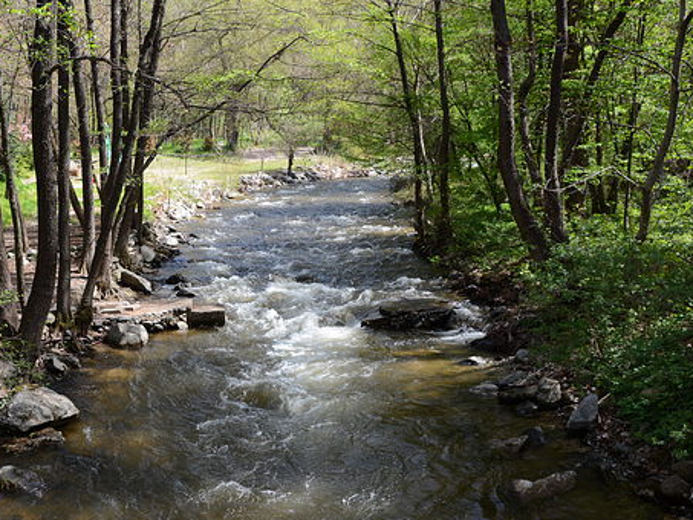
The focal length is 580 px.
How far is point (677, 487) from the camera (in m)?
5.332
